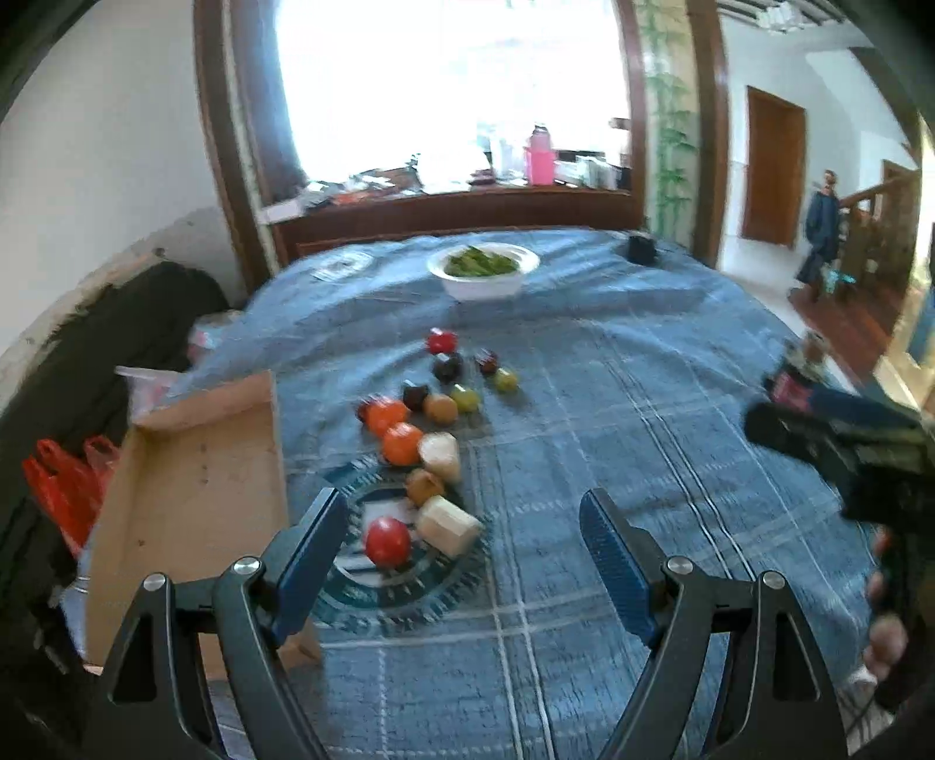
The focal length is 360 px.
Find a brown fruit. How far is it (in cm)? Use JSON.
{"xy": [423, 484], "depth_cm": 24.3}
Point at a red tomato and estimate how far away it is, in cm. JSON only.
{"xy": [387, 545], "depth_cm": 20.4}
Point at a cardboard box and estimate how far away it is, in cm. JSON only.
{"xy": [196, 494], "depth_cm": 25.9}
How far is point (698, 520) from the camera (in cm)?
21.0
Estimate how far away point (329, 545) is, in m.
0.094
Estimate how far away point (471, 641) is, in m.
0.174
